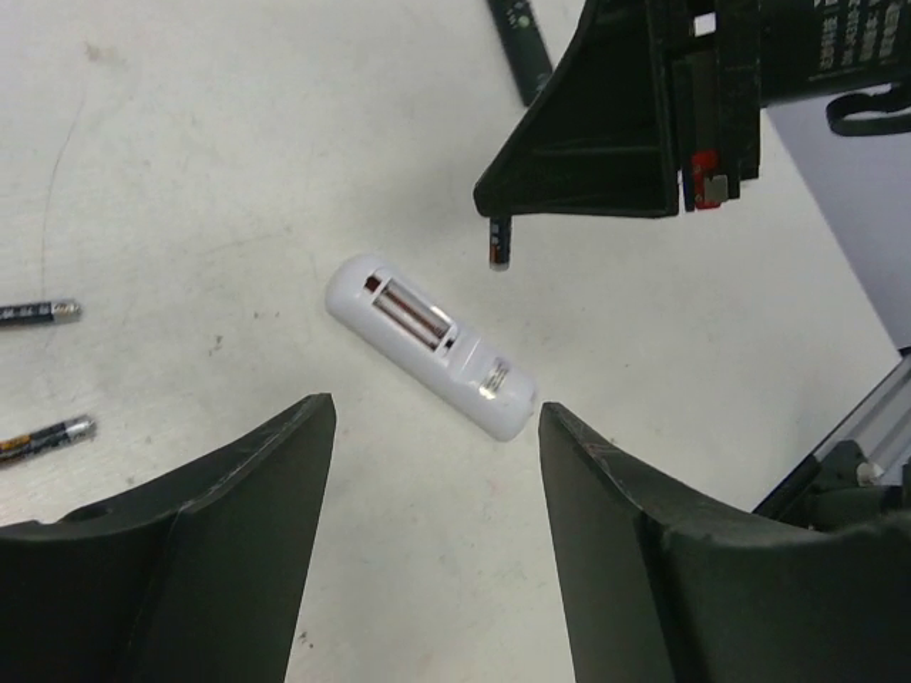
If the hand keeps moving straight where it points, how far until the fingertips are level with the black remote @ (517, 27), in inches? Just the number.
15.7
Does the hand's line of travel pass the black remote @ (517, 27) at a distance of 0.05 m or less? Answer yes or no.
no
